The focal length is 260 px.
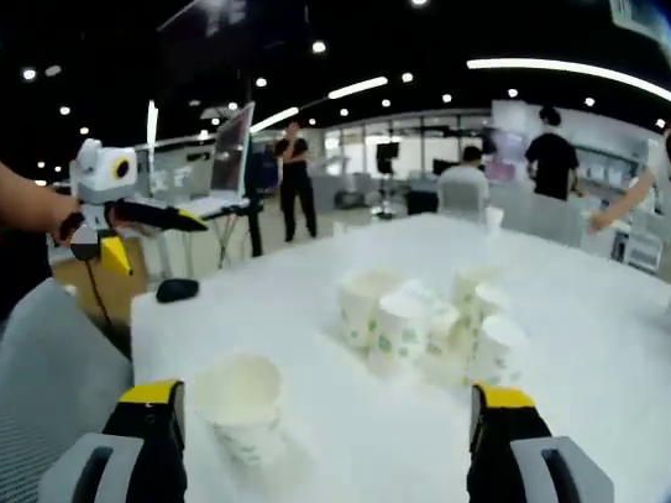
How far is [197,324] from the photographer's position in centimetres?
36.0

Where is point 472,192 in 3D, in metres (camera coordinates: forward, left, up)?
(2.151, -1.266, 0.563)

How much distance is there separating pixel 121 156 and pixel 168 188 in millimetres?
7559

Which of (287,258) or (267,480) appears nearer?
(267,480)

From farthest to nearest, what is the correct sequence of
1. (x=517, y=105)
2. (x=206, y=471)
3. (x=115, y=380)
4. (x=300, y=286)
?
(x=517, y=105) → (x=300, y=286) → (x=115, y=380) → (x=206, y=471)

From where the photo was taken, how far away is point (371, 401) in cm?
22.7

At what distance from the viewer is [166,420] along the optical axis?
0.194 ft

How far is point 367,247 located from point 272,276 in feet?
0.937

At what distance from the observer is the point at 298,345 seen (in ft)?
1.040

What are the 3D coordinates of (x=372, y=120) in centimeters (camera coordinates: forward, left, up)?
(605.8, -96.6, 334.3)

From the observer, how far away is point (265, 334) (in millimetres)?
340

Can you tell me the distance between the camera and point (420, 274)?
521mm

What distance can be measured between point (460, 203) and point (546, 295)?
2.056 metres

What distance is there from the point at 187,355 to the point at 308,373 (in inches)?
6.57

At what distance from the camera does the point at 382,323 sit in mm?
250

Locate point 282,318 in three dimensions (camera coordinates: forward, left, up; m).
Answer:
(0.382, 0.080, -0.100)

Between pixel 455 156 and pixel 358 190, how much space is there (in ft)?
8.516

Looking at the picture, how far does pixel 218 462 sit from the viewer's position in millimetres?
148

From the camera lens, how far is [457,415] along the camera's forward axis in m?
0.195

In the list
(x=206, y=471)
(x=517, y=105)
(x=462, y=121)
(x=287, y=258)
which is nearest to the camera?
(x=206, y=471)

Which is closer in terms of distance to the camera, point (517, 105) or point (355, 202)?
point (517, 105)

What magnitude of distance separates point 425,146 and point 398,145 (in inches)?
74.27

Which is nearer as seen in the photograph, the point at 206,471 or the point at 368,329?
the point at 206,471
